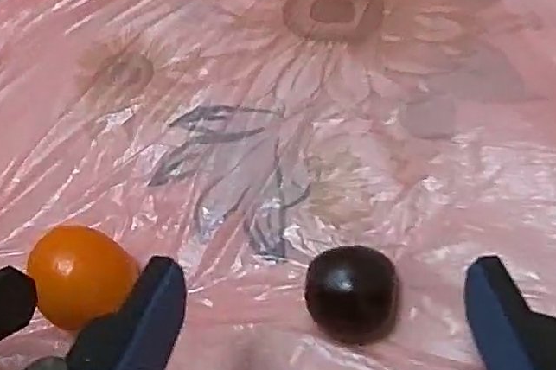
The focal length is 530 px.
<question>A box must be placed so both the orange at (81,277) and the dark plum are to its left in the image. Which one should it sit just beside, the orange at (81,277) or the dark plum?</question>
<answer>The dark plum</answer>
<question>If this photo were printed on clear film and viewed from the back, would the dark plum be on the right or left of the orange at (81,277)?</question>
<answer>Left</answer>
